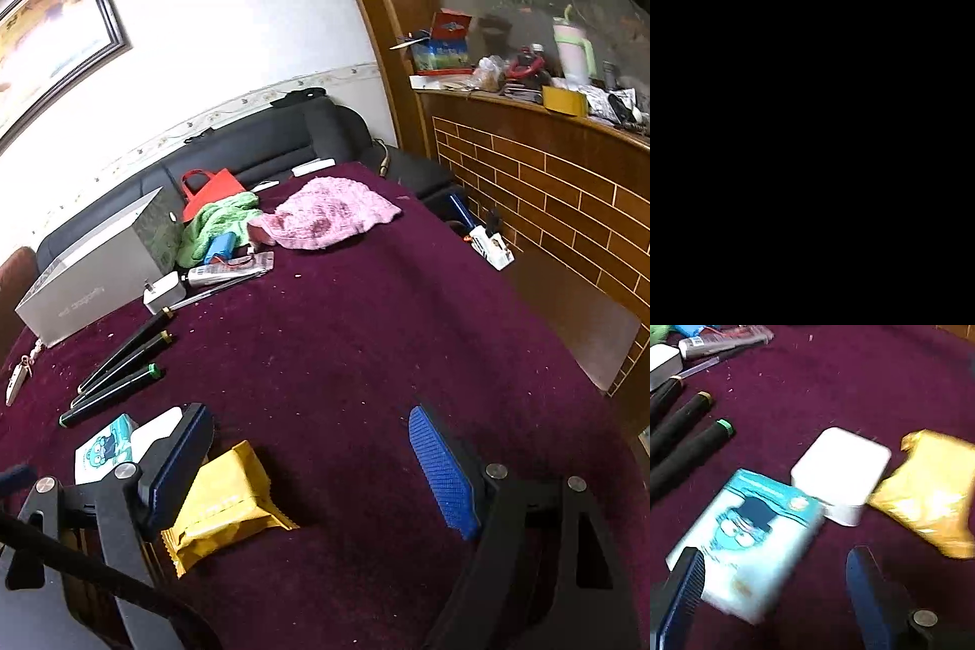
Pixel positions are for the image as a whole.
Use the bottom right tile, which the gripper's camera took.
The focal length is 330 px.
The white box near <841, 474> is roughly 0.047 metres across.
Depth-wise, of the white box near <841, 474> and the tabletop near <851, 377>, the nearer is the white box.
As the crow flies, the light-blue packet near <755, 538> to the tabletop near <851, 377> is 0.176 metres.
